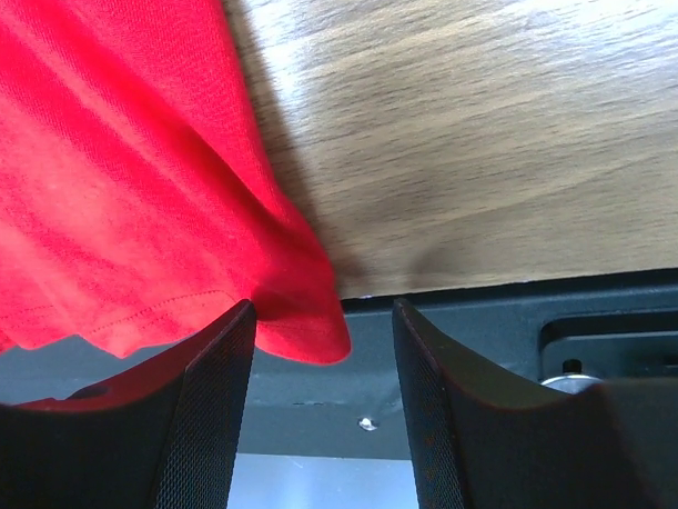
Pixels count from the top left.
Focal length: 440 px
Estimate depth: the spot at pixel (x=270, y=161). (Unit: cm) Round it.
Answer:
It's 13 cm away.
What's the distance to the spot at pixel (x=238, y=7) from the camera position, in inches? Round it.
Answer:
Estimated at 4 in.
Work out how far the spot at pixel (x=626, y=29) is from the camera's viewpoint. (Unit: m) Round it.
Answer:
0.09 m, roughly.
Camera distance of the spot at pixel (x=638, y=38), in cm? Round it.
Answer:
About 9 cm from the camera.
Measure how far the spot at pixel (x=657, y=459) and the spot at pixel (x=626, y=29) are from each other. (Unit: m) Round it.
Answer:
About 0.10 m, straight-line.
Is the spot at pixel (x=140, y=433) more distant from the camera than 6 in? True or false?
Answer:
false
